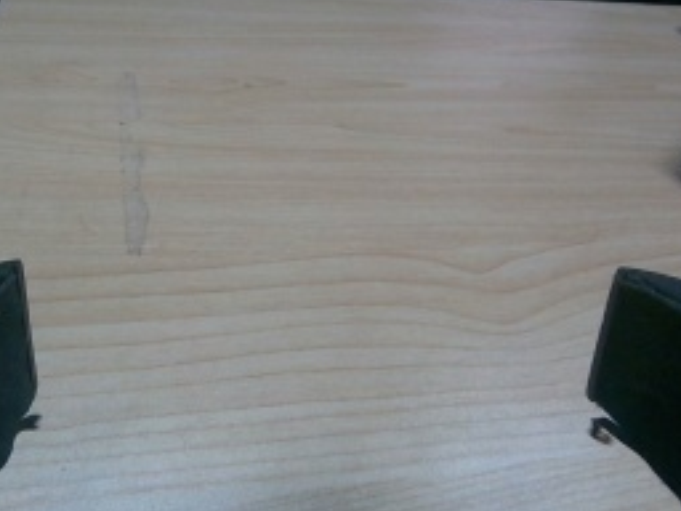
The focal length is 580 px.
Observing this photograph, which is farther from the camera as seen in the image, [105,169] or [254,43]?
[254,43]

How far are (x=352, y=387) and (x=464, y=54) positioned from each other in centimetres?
30.5

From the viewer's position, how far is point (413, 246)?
0.222 meters

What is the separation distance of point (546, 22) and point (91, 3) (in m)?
0.355

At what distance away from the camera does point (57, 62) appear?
295 millimetres

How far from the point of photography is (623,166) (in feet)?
1.007

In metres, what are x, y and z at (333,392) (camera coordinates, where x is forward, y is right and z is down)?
(0.161, -0.002, 0.038)

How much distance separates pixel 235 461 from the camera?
138mm

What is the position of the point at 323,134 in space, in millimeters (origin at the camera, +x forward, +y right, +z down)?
(280, -9, -58)

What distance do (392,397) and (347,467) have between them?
2.7 centimetres

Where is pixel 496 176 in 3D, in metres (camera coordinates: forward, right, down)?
(0.275, 0.069, -0.035)

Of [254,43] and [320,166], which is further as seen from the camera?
[254,43]

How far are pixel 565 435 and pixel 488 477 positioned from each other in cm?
2.9

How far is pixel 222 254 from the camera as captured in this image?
0.650ft

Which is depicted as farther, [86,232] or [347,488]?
[86,232]

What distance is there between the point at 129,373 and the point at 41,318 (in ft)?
0.113

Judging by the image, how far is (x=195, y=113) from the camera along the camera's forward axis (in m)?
0.274

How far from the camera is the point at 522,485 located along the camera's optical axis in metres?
0.151

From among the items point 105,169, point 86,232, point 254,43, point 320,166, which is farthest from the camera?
point 254,43

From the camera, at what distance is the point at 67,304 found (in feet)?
0.545

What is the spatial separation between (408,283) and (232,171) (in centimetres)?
8.9

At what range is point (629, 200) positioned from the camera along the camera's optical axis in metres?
0.278

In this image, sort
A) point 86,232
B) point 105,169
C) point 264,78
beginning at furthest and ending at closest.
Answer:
point 264,78
point 105,169
point 86,232
